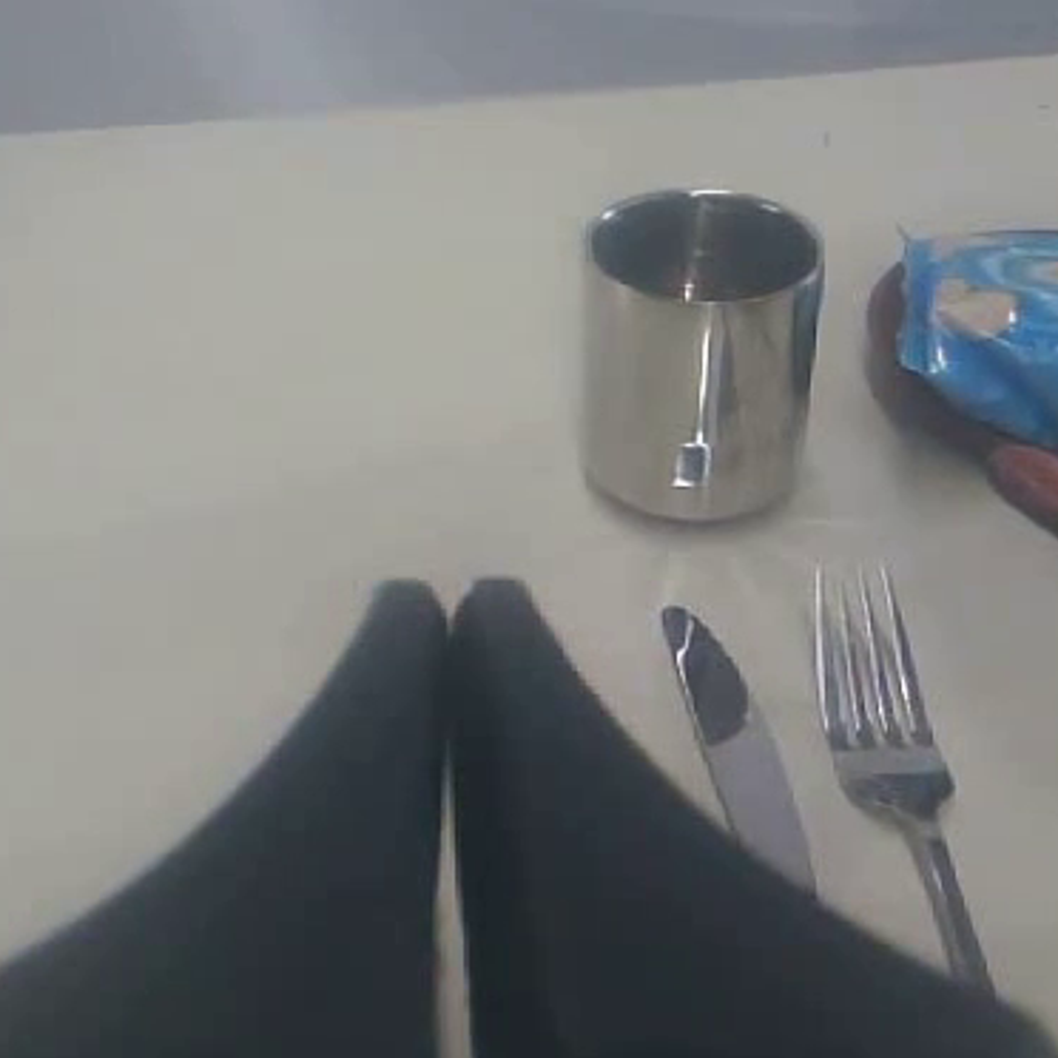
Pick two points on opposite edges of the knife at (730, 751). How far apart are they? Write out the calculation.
Physical size ~ 1.8 cm
Edges: (703, 762), (770, 737)
Apparent size = sqrt((770 - 703)**2 + (762 - 737)**2) = 72 px
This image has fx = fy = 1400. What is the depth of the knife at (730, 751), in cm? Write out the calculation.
Distance = focal length * physical size / apparent size = 1400 * 1.8 / 72 = 35.0 cm
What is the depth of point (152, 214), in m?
0.62
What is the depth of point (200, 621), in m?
0.40
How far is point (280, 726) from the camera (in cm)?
36.0
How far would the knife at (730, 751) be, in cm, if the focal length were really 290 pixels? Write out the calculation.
Distance = focal length * physical size / apparent size = 290 * 1.8 / 72 = 7.2 cm
